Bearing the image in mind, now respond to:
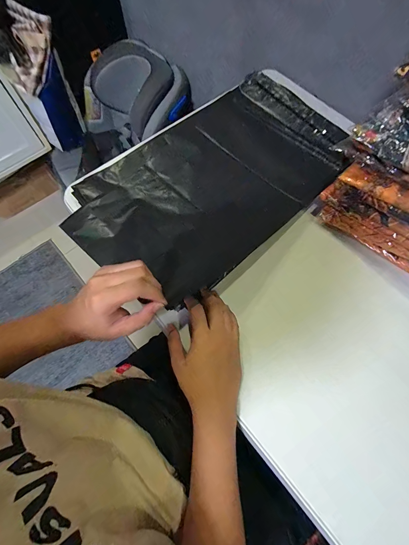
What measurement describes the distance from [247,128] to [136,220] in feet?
0.996

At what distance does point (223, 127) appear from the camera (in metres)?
0.577

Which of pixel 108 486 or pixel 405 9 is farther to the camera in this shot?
pixel 405 9

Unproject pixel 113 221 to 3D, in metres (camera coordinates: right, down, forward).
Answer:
(-0.157, -0.090, 0.491)

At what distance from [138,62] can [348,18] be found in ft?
2.348

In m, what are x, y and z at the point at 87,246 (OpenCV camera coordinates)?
(-0.191, -0.043, 0.469)

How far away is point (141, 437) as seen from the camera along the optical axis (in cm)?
39.6

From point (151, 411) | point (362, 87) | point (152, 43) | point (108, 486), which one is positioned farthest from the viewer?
point (152, 43)

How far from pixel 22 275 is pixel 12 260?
0.078 m

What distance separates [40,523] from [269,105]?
721 mm

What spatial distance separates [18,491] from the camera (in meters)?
0.234

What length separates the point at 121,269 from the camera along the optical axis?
348mm

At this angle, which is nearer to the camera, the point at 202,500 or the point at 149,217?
the point at 202,500

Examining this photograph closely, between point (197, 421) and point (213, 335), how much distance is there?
109mm

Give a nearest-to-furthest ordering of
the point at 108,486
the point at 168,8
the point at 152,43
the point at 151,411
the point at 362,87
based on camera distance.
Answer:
the point at 108,486 < the point at 151,411 < the point at 362,87 < the point at 168,8 < the point at 152,43

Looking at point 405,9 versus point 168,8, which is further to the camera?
point 168,8

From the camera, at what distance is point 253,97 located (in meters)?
0.613

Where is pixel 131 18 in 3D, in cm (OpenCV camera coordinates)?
(-27.7, -96.0, 104.1)

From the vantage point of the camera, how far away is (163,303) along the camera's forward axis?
34.6 cm

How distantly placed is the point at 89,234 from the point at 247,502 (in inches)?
23.77

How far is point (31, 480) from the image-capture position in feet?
0.800

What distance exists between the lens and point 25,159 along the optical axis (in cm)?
113.6

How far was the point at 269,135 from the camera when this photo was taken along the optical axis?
1.867 feet
